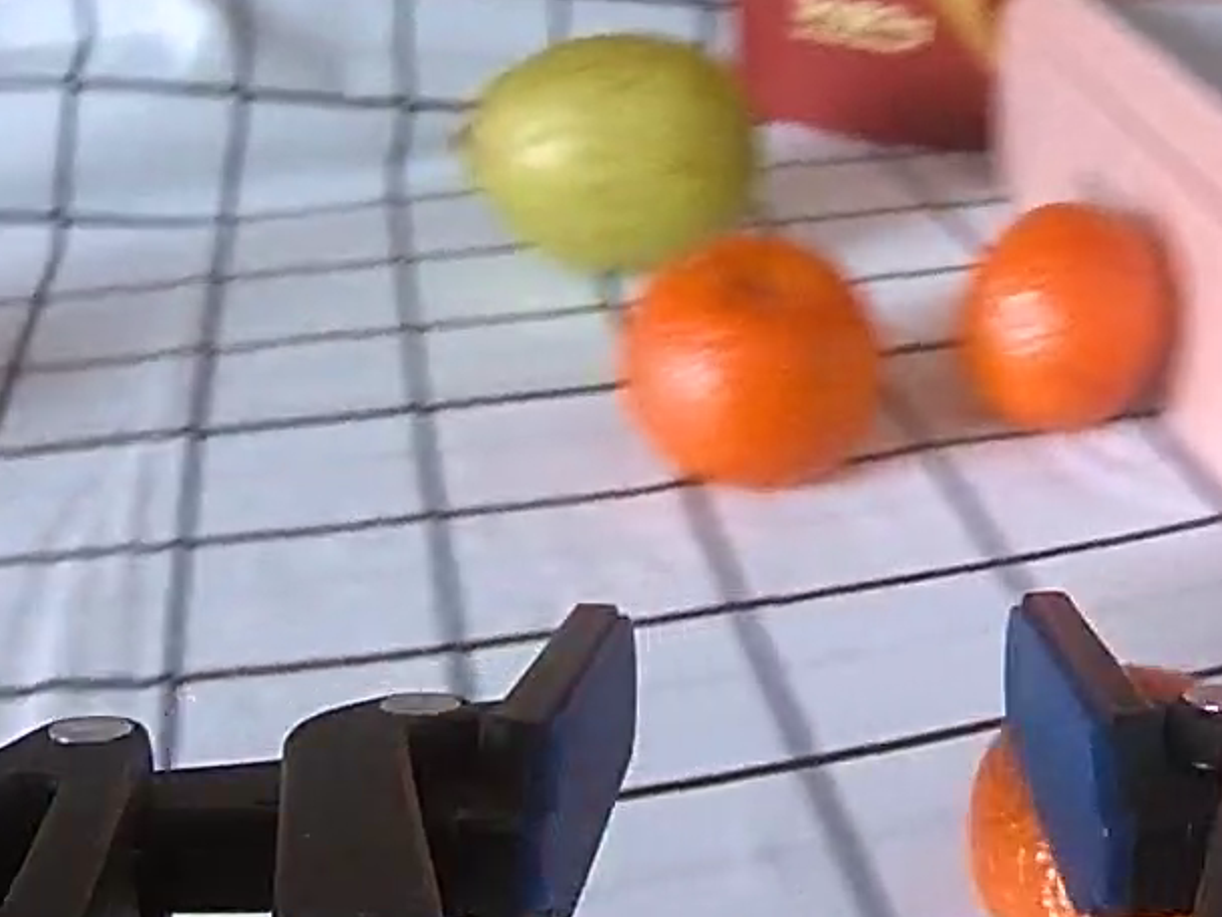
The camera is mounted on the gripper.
Prompt: Putting the orange at <746, 348> and the tangerine at <1070, 302> in a lunchbox without changing their sideways order in the image, on which side does the tangerine at <1070, 302> end up: left or right?
Response: right

Prompt: Swinging the camera left or right would put the tangerine at <1070, 302> farther from the centre of view. Which is it?
Response: left

